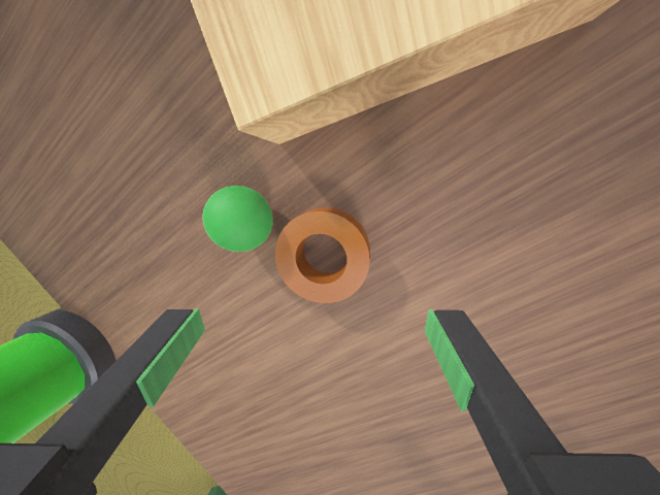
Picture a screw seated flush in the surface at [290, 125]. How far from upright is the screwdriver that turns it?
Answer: 90°
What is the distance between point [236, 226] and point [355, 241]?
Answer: 0.066 m
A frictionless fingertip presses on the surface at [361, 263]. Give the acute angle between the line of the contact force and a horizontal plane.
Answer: 90°
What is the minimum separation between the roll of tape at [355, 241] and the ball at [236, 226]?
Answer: 0.006 m
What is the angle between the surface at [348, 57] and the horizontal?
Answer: 0°
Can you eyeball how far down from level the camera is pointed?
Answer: 71°
